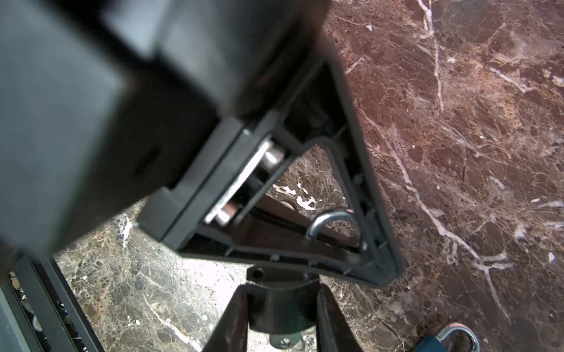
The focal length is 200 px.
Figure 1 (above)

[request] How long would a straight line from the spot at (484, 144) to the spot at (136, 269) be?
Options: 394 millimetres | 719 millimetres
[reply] 394 millimetres
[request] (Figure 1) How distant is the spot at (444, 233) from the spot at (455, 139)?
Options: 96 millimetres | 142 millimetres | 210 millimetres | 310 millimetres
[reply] 96 millimetres
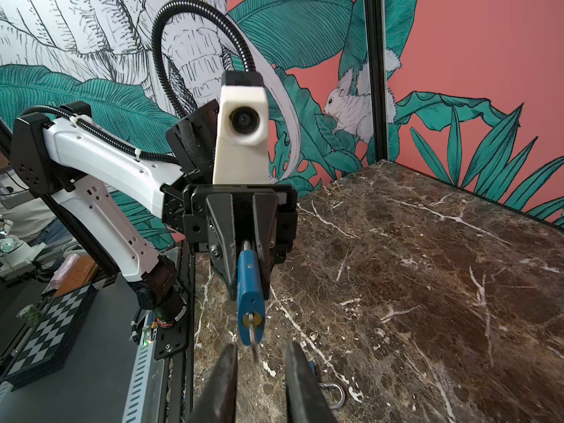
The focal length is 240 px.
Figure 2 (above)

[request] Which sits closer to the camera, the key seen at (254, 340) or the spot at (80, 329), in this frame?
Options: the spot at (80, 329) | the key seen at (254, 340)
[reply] the key seen at (254, 340)
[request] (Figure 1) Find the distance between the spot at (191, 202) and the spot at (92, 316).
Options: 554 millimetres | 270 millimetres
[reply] 270 millimetres
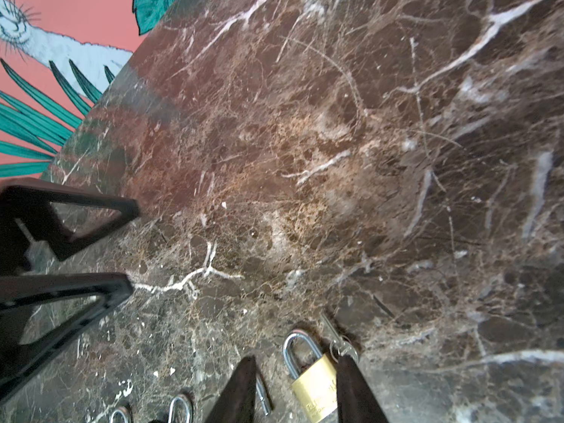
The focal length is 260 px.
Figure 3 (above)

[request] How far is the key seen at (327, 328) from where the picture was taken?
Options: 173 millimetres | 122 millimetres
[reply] 173 millimetres
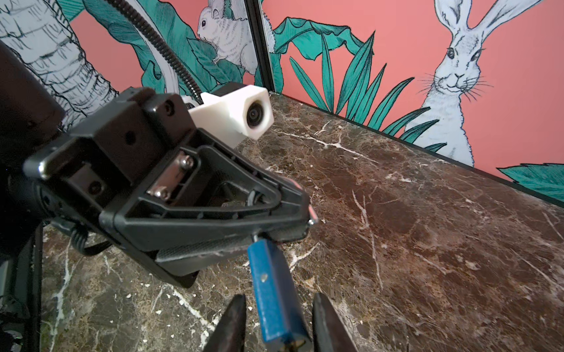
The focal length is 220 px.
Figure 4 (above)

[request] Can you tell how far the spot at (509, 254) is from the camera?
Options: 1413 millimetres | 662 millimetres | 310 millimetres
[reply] 310 millimetres
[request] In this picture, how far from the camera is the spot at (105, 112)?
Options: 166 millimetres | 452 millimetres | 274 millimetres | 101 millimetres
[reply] 101 millimetres
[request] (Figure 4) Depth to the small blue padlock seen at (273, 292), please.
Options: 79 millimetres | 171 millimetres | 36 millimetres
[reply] 79 millimetres
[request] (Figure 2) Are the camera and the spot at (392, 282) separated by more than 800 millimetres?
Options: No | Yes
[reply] No
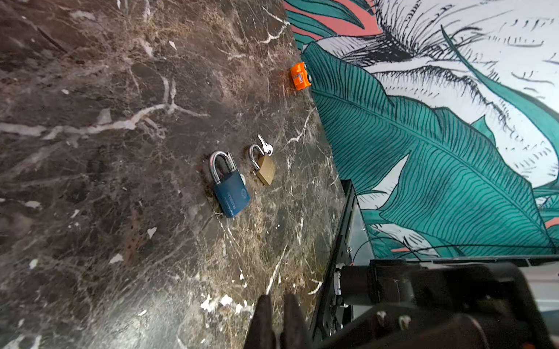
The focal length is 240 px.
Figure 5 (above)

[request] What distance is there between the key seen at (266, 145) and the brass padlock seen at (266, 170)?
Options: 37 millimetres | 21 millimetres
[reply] 37 millimetres
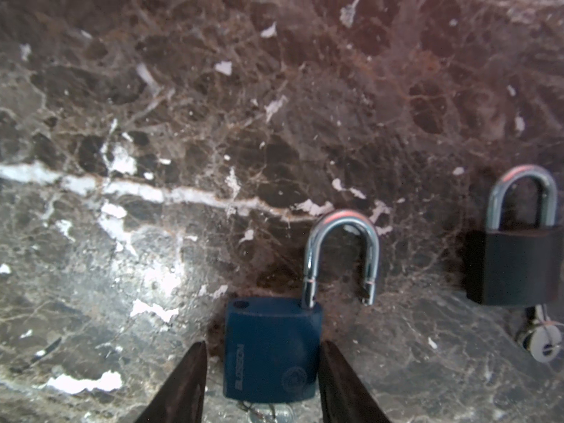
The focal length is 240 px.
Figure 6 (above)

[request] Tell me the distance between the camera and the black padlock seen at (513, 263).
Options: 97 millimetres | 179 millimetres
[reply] 97 millimetres
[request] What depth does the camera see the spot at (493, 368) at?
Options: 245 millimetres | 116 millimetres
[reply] 116 millimetres
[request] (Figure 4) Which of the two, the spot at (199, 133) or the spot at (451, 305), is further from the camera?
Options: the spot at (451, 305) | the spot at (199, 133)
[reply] the spot at (451, 305)
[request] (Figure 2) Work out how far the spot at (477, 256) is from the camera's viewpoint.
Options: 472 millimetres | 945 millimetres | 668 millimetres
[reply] 472 millimetres
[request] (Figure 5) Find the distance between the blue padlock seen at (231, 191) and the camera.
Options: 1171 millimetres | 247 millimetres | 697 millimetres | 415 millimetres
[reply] 247 millimetres
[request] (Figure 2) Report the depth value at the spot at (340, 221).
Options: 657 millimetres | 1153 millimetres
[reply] 657 millimetres
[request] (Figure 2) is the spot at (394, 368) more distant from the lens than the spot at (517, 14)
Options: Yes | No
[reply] No
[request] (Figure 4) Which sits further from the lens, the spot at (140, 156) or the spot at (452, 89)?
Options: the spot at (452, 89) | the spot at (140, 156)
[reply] the spot at (452, 89)
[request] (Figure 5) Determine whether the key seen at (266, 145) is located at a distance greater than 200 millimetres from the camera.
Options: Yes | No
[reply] Yes
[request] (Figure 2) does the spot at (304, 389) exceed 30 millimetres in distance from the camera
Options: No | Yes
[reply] Yes
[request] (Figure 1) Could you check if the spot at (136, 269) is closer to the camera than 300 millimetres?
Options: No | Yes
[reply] Yes
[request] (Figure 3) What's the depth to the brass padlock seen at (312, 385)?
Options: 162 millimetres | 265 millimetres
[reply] 162 millimetres
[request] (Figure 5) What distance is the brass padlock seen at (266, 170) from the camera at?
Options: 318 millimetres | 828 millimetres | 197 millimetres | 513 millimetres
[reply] 318 millimetres
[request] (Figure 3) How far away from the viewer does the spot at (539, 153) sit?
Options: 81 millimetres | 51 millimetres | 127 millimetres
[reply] 127 millimetres
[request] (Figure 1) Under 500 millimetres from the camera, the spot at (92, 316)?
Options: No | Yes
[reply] Yes
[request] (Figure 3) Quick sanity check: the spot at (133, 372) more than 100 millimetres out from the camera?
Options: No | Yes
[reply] Yes
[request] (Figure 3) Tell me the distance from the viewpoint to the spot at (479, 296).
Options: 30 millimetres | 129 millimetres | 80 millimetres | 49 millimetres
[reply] 129 millimetres
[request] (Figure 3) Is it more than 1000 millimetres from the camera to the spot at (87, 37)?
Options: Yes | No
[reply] No
